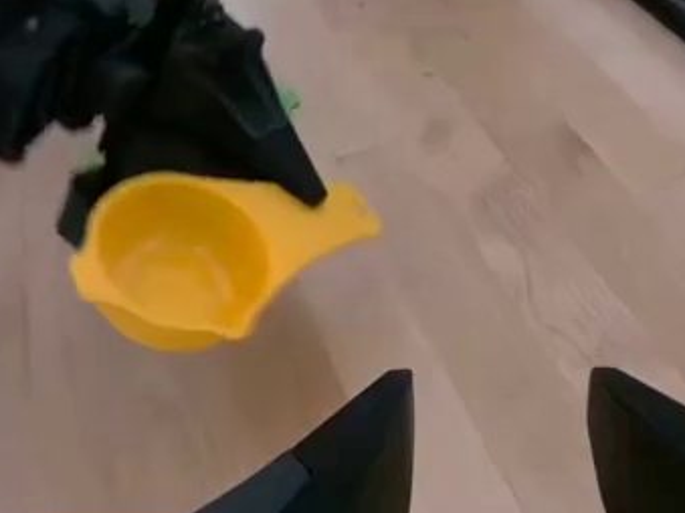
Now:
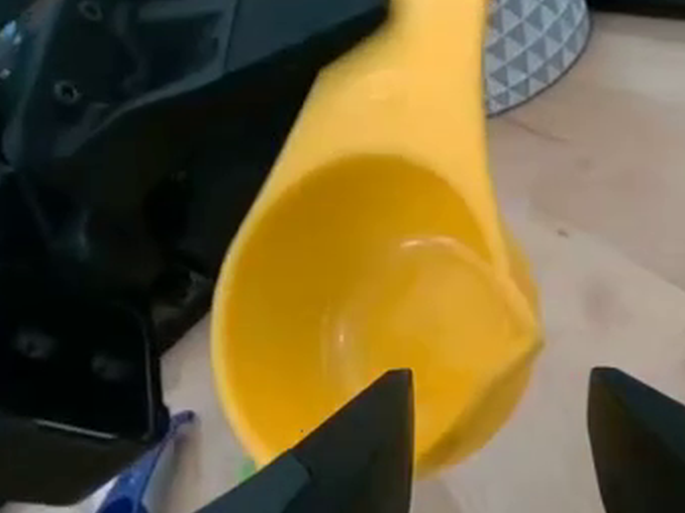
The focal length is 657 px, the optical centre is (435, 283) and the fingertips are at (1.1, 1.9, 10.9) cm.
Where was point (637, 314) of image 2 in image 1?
[460, 154]
